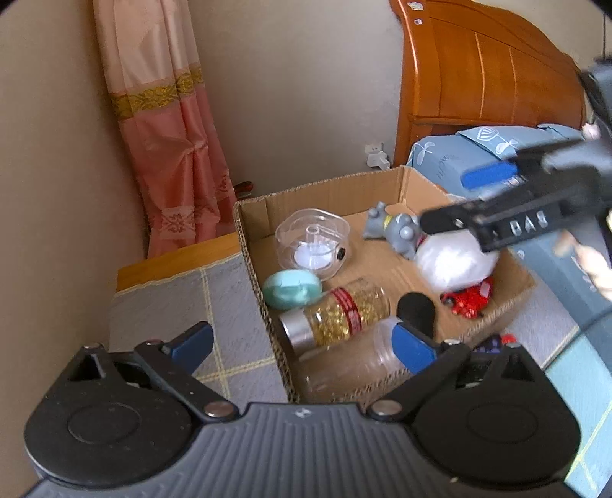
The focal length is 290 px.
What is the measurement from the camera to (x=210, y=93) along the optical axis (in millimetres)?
780

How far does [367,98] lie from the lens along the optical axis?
37.42 inches

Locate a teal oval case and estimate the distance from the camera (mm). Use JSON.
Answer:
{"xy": [293, 289], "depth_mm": 264}

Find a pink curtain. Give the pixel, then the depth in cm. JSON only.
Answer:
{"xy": [165, 134], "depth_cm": 53.8}

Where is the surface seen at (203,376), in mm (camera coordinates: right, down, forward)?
(-96, 115, 244)

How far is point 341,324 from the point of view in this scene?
0.222 meters

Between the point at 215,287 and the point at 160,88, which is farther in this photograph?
the point at 160,88

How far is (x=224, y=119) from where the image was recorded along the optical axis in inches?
33.74

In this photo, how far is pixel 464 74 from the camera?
2.559 ft

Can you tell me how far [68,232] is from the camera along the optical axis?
30.6cm

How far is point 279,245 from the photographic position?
0.301m

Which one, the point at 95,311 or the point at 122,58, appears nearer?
the point at 95,311

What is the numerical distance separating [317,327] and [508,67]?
1.386m

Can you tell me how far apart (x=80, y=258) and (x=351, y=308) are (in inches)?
15.25

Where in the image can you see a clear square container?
(312, 241)

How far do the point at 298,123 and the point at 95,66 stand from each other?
719 mm

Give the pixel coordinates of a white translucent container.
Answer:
[455,261]

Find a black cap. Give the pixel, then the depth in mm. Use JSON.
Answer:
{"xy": [417, 312], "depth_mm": 255}

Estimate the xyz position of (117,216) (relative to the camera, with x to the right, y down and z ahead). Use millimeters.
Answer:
(-389, -84, 502)

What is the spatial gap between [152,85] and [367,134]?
0.851 metres

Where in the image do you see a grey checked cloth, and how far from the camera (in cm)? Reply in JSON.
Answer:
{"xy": [172, 307], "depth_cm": 30.1}

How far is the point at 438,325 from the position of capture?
257mm

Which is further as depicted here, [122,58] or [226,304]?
[122,58]
